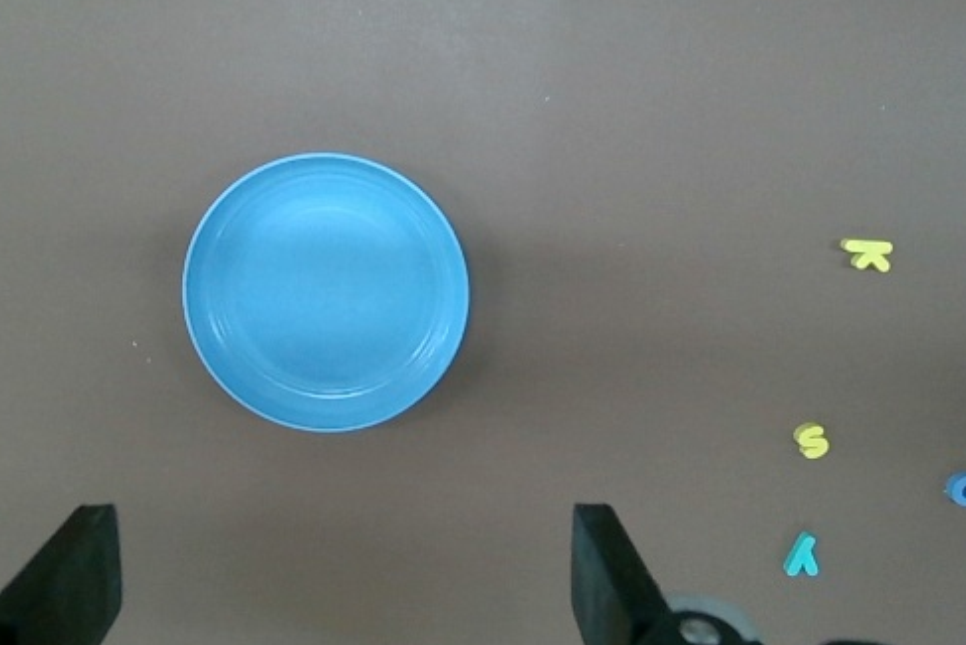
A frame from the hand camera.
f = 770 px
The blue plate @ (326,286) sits 54.9cm from the camera.
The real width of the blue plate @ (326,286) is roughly 19.5cm.
